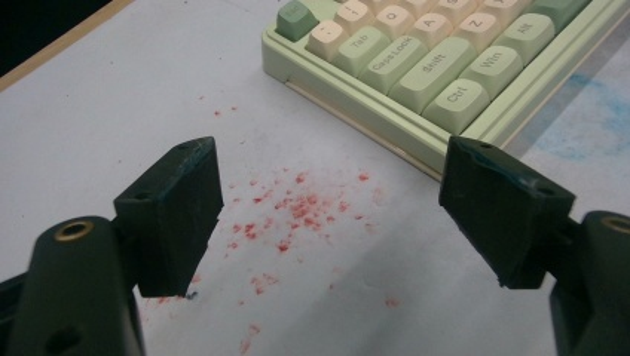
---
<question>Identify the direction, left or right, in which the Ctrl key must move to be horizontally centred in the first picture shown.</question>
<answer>left</answer>
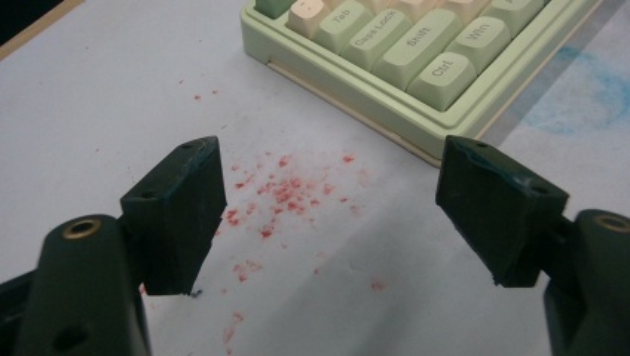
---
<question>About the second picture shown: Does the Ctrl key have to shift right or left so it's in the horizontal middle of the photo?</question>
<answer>left</answer>
